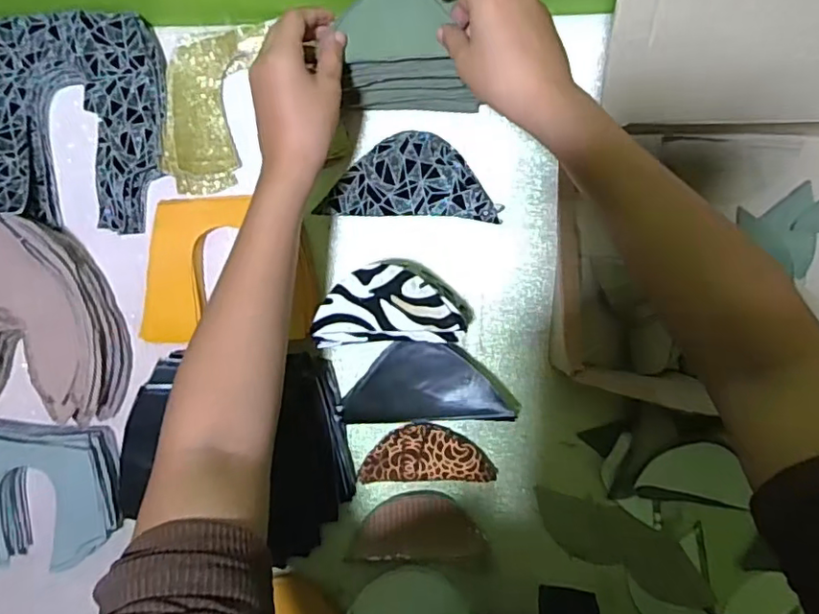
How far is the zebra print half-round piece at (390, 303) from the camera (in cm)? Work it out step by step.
Endpoints: (313, 318), (472, 311)
Real span ≈ 12.6 cm
Span in pixels = √((472 − 313)² + (318 − 311)²) = 159 px
Focal length ≈ 590 px
Distance from the camera = focal length × real span ÷ span in pixels = 590 × 12.6 ÷ 159 = 46.8 cm
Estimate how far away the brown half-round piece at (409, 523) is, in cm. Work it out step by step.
Endpoints: (350, 543), (487, 546)
Real span ≈ 12.4 cm
Span in pixels = √((487 − 350)² + (546 − 543)²) = 137 px
Distance from the camera = focal length × real span ÷ span in pixels = 590 × 12.4 ÷ 137 = 53.4 cm
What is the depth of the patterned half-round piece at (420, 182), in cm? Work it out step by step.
Endpoints: (313, 210), (500, 220)
Real span ≈ 16.7 cm
Span in pixels = √((500 − 313)² + (220 − 210)²) = 187 px
Distance from the camera = focal length × real span ÷ span in pixels = 590 × 16.7 ÷ 187 = 52.7 cm
